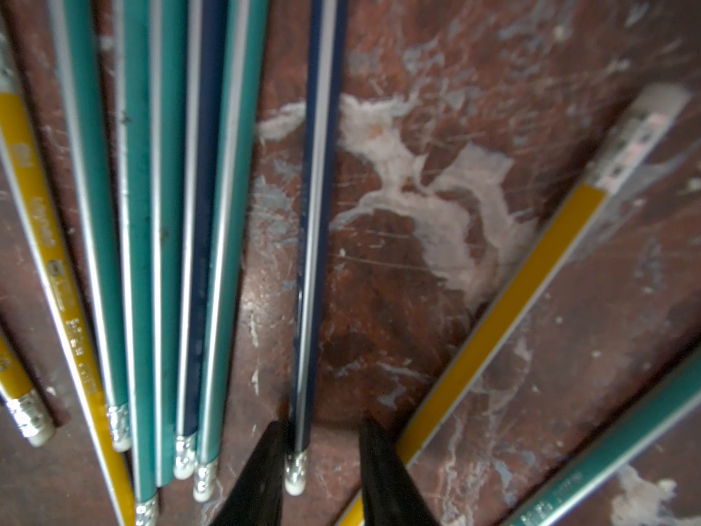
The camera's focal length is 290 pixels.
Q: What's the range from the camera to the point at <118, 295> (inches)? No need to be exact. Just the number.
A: 3
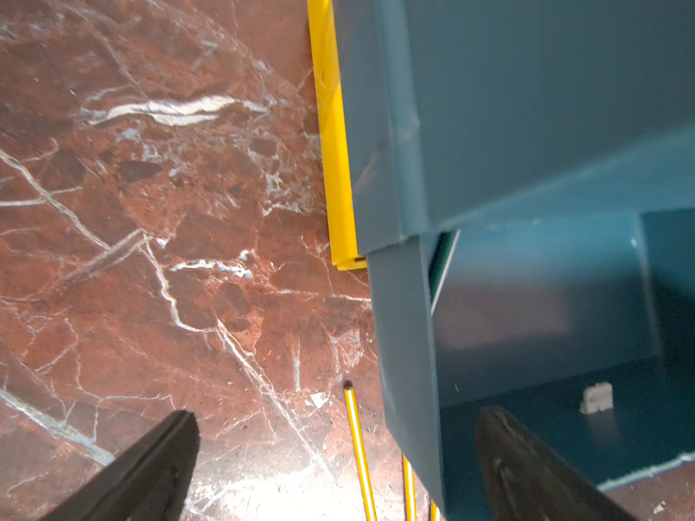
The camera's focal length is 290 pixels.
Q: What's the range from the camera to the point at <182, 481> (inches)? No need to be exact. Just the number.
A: 3
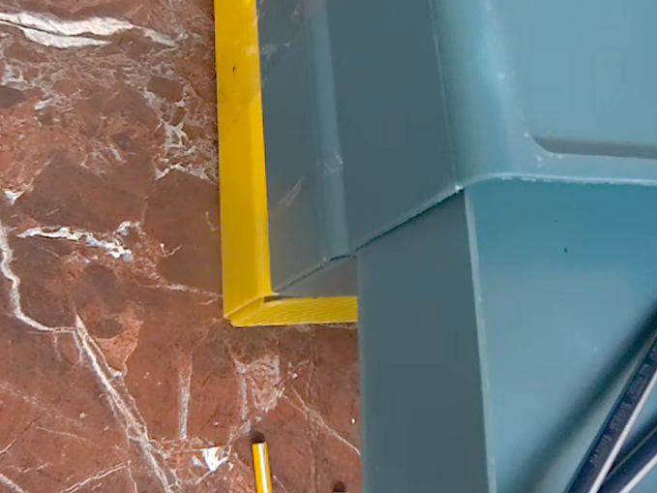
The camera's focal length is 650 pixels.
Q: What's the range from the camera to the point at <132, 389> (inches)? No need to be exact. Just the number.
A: 13
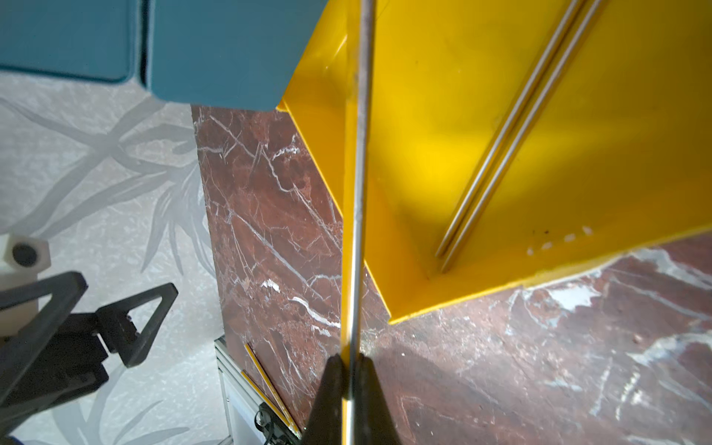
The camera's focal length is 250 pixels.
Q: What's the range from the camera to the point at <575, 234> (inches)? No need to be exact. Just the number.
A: 5
